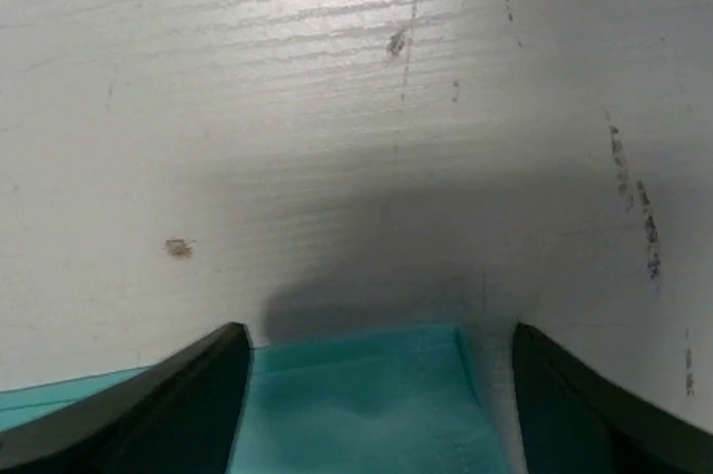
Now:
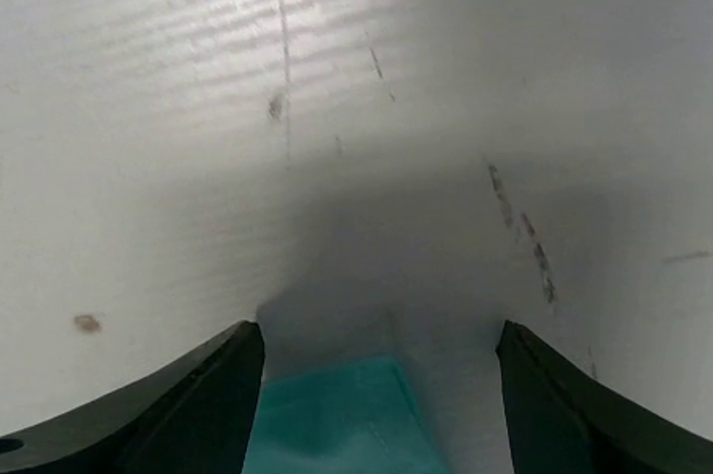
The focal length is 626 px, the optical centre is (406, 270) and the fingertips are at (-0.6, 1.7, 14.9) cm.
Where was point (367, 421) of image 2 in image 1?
[422, 386]
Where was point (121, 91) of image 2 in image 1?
[242, 13]
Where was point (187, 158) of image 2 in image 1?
[299, 88]
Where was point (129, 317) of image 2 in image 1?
[217, 246]
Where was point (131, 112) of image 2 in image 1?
[249, 36]
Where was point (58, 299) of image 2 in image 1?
[151, 222]
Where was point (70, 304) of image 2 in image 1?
[163, 228]
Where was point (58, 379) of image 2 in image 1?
[146, 299]
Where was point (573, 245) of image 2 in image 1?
[686, 221]
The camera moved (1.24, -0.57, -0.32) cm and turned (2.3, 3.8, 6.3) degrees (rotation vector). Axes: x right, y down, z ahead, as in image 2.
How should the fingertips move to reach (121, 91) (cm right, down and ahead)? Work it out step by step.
Same point in image 1: (242, 13)
Lens distortion: small
Corrected for the turn = (242, 13) rotated by (-2.3, -3.8, -6.3) degrees = (173, 59)
Shift in x = 173 - 121 = 52 px
Pixels from centre = 173 - 406 = -233 px
Depth = (focal length * move right - pixels from centre * move ahead) / shift = (626 * 1.24 - (-233) * (-0.32)) / 52 = (776.24 - 74.56) / 52 = 701.68 / 52 = 13.5 cm
Right of the camera = (x - centre x) * depth / focal length = (121 - 406) * 13.5 / 626 = -6.1 cm
Down from the camera = (y - centre y) * depth / focal length = (91 - 270) * 13.5 / 626 = -3.9 cm
From the fingertips = (right, down, depth) - fingertips = (-6.1, -3.9, 13.5) - (-0.6, 1.7, 14.9) = (-5.5, -5.6, -1.4) cm
Would the fingertips close on that exact spot? no
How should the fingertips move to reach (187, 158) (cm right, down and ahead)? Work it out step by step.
Same point in image 1: (299, 88)
Lens distortion: small
Corrected for the turn = (299, 88) rotated by (-2.3, -3.8, -6.3) degrees = (239, 128)
Shift in x = 239 - 187 = 52 px
Pixels from centre = 239 - 406 = -167 px
Depth = (focal length * move right - pixels from centre * move ahead) / shift = (626 * 1.24 - (-167) * (-0.32)) / 52 = (776.24 - 53.44) / 52 = 722.8 / 52 = 13.9 cm
Right of the camera = (x - centre x) * depth / focal length = (187 - 406) * 13.9 / 626 = -4.9 cm
Down from the camera = (y - centre y) * depth / focal length = (158 - 270) * 13.9 / 626 = -2.5 cm
From the fingertips = (right, down, depth) - fingertips = (-4.9, -2.5, 13.9) - (-0.6, 1.7, 14.9) = (-4.3, -4.2, -1.0) cm
Would the fingertips close on that exact spot? no
